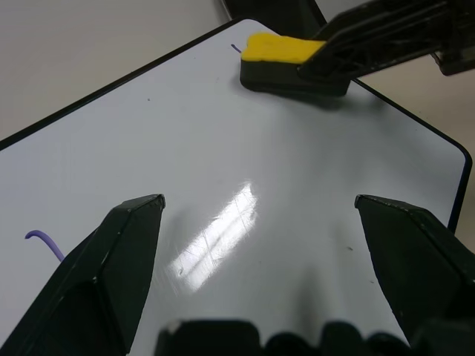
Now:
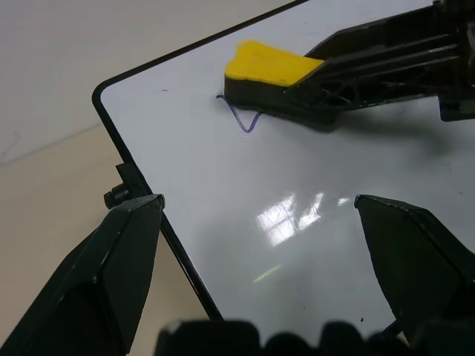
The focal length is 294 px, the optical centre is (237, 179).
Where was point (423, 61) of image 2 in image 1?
moved
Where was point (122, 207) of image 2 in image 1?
on the gripper
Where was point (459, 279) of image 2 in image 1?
on the gripper
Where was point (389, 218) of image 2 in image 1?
on the gripper
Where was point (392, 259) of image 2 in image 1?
on the gripper
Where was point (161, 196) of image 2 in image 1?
on the gripper
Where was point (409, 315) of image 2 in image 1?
on the gripper
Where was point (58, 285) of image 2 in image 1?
on the gripper
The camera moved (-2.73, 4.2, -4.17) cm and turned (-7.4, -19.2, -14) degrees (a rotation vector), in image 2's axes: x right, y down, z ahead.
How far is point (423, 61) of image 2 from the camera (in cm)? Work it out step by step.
In image 1: it moved, so can't triangulate
Depth ≈ 11.4 cm
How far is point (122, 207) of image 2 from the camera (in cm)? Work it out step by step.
In image 1: it moves with the camera, so can't triangulate
Depth ≈ 8.2 cm
